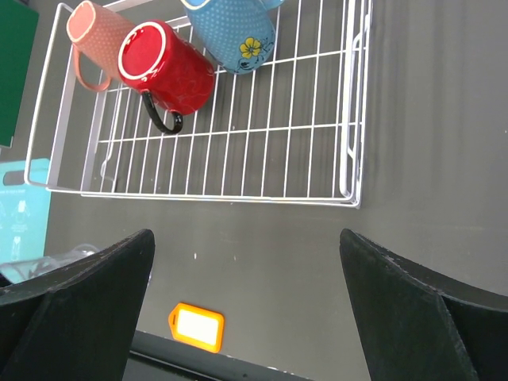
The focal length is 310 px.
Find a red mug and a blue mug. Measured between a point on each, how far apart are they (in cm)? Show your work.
Red mug: pixel (159, 63), depth: about 33.6 cm
Blue mug: pixel (235, 29), depth: about 32.4 cm
Difference in the image plane: about 8.8 cm
Depth difference = 33.6 - 32.4 = 1.2 cm
Straight-line distance = sqrt(difference in the image plane^2 + depth difference^2) = sqrt(8.8^2 + 1.2^2) = 8.9 cm
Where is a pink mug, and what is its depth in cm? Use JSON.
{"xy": [98, 31], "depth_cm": 36.9}
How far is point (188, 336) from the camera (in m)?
0.415
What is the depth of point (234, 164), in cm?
42.6
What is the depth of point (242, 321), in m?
0.390
